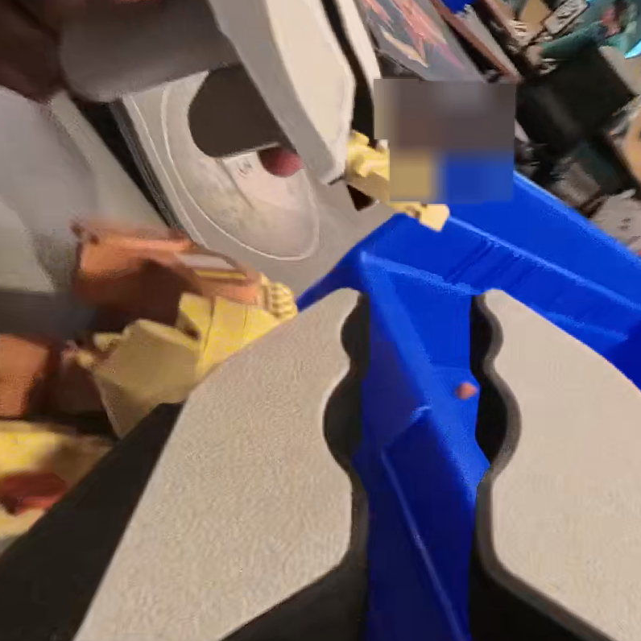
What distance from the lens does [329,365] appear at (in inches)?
4.07

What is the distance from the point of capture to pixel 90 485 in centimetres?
8.6

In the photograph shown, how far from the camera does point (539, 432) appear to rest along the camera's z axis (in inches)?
3.39

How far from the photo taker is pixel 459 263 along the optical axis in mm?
255

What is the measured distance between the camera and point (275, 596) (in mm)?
69

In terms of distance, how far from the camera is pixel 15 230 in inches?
9.55
